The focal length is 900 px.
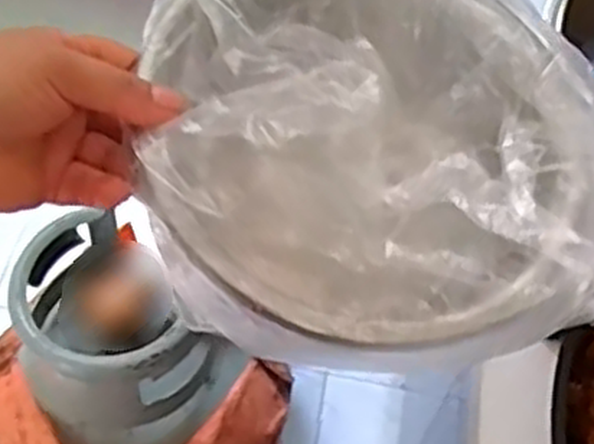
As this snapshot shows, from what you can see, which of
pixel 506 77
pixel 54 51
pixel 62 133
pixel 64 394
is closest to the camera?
pixel 54 51

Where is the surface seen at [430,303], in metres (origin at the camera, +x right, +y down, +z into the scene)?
(0.058, 0.035, 0.396)

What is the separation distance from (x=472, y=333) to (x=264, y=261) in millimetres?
98

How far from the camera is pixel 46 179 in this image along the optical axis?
39.2cm

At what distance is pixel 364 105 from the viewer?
391mm

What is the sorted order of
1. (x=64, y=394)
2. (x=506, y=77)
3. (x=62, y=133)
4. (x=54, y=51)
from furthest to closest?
(x=64, y=394) > (x=506, y=77) > (x=62, y=133) > (x=54, y=51)

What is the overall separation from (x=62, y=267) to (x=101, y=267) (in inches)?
1.50

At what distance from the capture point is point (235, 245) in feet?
1.20

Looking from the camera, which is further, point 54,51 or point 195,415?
point 195,415

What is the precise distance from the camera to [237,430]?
954 mm

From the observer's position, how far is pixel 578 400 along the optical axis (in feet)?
1.61

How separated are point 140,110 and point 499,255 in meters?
0.17

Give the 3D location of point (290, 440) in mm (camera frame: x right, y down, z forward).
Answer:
(-11, 356, 1488)

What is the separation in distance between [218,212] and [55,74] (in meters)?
0.09

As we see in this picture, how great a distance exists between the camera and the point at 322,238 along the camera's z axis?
1.172 ft

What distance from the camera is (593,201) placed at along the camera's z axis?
1.387ft

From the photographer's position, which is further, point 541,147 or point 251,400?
point 251,400

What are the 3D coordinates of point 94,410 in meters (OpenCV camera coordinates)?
(-0.204, 0.189, 0.909)

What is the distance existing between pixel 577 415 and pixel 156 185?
265 millimetres

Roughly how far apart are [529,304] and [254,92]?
0.483 ft

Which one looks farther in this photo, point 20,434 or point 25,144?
point 20,434

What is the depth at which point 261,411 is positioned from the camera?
3.232ft

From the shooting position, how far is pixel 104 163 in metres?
0.41
